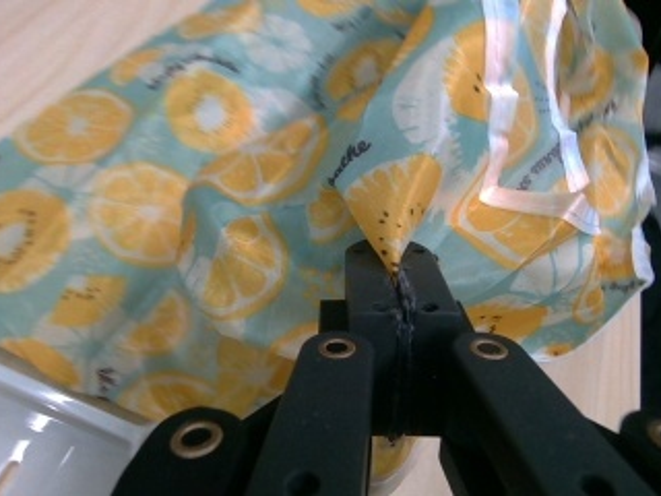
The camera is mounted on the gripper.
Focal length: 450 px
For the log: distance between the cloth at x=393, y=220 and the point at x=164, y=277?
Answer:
Looks like 5.2 inches.
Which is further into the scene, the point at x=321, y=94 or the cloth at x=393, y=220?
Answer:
Looks like the point at x=321, y=94.
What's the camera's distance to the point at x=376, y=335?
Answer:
The depth is 3.2 inches.
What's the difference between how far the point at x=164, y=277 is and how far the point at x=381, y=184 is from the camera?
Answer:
It's 3.7 inches deeper.
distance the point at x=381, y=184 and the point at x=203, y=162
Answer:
About 5.7 inches apart.
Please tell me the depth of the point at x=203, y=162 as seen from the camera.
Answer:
About 8.8 inches.
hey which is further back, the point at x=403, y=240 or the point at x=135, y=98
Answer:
The point at x=135, y=98 is deeper.
